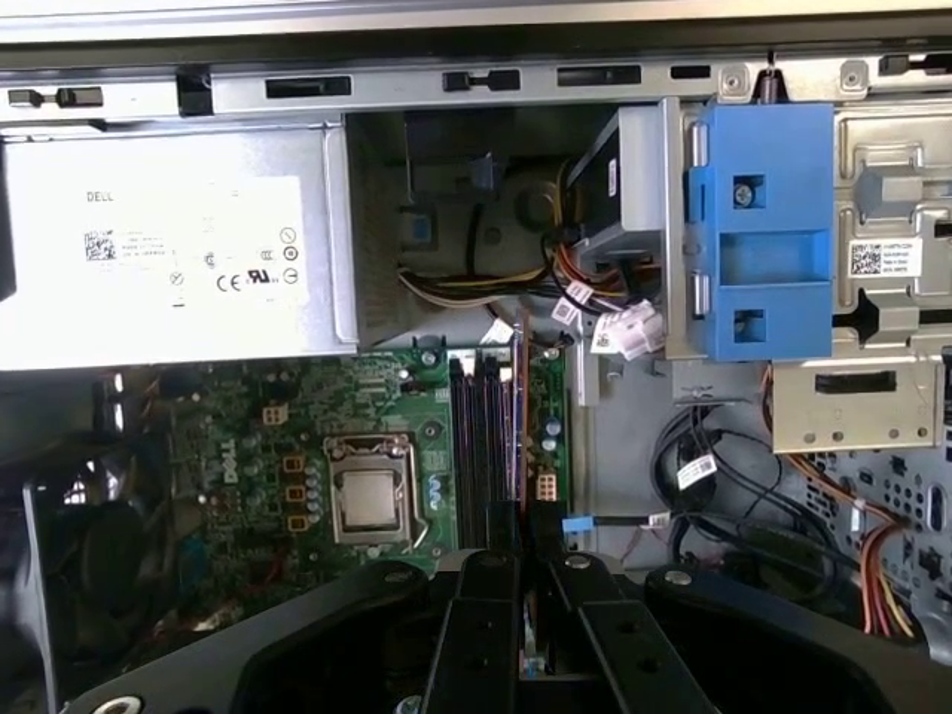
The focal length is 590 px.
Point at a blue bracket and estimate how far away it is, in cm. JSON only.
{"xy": [762, 211], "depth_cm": 18.8}
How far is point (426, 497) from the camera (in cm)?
35.5
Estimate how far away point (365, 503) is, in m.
0.350
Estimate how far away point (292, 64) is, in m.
0.183
